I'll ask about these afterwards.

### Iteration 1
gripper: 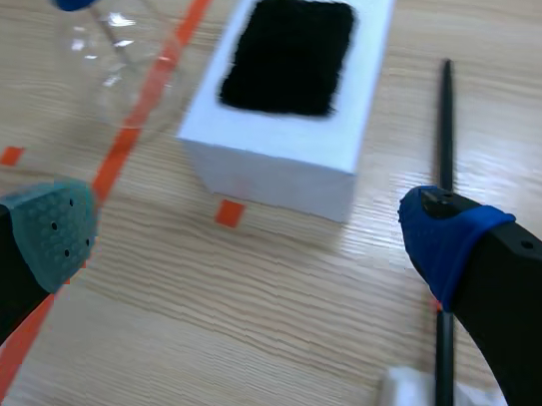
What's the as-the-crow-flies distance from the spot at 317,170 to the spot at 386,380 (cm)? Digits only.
13.3
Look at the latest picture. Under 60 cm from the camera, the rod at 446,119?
Yep.
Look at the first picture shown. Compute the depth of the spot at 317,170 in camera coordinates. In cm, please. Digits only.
22.2

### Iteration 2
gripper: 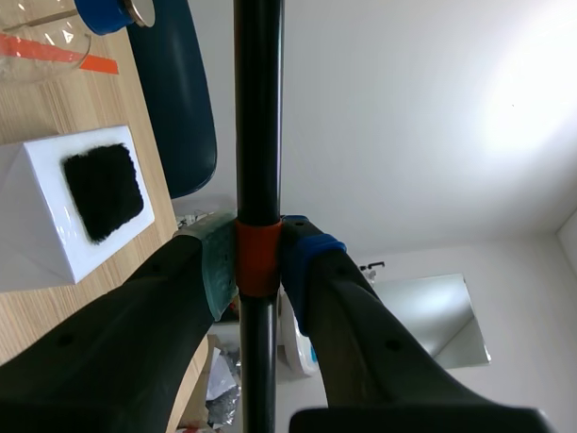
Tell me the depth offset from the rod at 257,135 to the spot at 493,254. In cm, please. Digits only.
241.4
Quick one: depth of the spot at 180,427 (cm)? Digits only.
171.5
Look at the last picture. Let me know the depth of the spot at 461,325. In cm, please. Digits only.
232.4
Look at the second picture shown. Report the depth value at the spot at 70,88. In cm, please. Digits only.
42.5
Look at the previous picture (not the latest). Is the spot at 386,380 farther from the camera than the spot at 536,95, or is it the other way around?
spot at 536,95
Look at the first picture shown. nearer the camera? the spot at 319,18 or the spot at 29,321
spot at 319,18
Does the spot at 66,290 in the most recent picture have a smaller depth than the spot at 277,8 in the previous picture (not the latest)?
Nope.
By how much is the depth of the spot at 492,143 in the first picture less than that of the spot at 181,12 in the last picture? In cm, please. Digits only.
35.0
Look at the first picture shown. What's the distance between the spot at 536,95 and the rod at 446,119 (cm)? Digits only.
7.9
